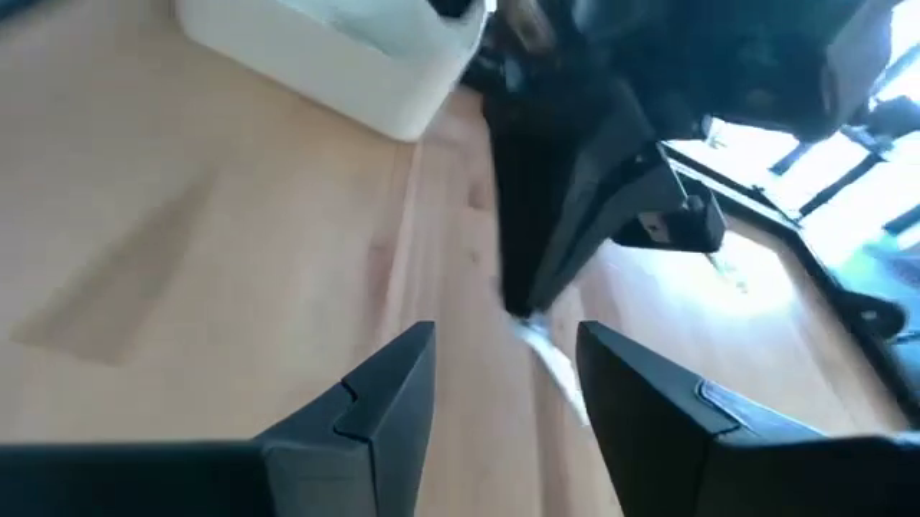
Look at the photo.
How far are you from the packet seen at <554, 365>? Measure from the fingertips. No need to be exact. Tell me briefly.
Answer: The packet seen at <554, 365> is located 7 in from the end effector's fingertips.
